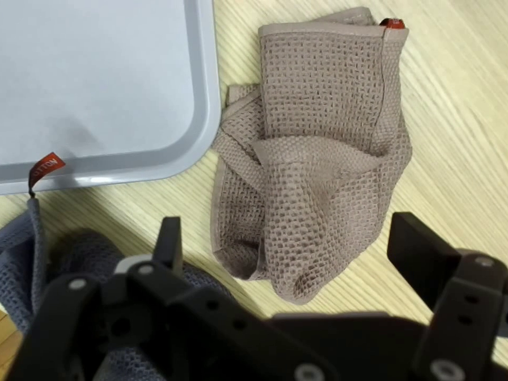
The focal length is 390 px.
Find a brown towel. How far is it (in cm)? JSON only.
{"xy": [326, 105], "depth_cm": 26.1}
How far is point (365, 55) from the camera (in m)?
0.262
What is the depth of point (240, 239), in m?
0.338
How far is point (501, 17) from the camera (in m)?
0.289
